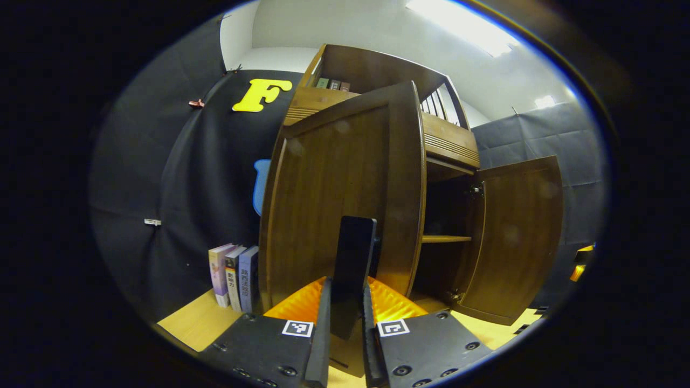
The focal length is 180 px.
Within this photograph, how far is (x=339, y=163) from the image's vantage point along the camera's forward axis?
19.8cm

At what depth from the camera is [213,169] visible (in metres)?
0.62

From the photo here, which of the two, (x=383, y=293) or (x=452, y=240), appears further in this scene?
(x=452, y=240)

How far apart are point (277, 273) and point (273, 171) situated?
219 mm

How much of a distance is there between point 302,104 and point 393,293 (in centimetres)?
42.2

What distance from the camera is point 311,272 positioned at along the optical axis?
19.4cm

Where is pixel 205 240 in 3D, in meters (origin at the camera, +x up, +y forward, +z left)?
(-0.235, 0.580, 0.636)

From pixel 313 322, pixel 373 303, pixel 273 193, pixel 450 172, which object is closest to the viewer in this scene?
pixel 313 322

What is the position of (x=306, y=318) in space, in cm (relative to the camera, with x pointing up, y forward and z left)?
(-7.9, 7.2, 2.1)

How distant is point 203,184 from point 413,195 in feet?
2.77

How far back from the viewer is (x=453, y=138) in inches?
15.77

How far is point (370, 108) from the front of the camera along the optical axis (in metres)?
0.18

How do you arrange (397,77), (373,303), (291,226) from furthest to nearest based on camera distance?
1. (397,77)
2. (291,226)
3. (373,303)

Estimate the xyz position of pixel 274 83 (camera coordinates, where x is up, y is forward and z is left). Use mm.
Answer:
(761, 772, 417)

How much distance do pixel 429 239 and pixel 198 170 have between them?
3.129 feet

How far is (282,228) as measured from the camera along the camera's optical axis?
0.879ft

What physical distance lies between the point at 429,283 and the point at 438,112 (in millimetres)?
855

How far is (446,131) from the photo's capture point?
0.40 metres

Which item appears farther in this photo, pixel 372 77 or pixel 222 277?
pixel 372 77

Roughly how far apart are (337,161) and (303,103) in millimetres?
260

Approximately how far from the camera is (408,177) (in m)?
0.14

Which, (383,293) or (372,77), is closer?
(383,293)

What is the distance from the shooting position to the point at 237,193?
0.66 metres
